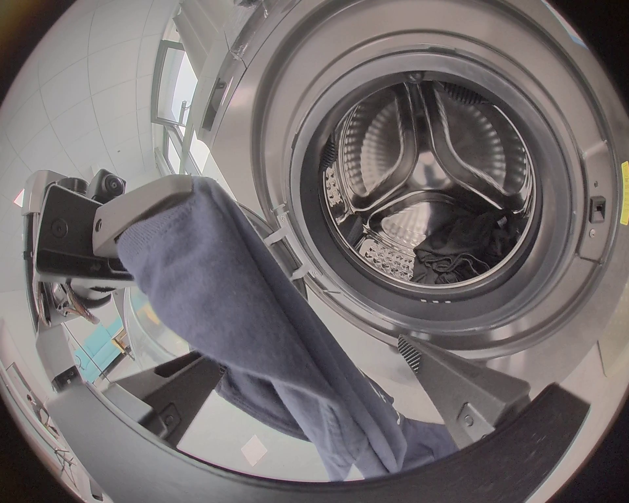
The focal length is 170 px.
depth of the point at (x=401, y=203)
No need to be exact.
The camera sees the point at (x=401, y=203) at a depth of 42 centimetres.
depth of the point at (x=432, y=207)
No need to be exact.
The camera sees the point at (x=432, y=207) at a depth of 36 centimetres.
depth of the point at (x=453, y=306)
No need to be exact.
The camera sees the point at (x=453, y=306) at a depth of 20 centimetres.
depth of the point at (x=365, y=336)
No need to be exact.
The camera sees the point at (x=365, y=336) at a depth of 32 centimetres.
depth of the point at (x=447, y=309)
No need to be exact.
The camera sees the point at (x=447, y=309) at a depth of 20 centimetres.
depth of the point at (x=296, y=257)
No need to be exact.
The camera sees the point at (x=296, y=257) at a depth of 29 centimetres.
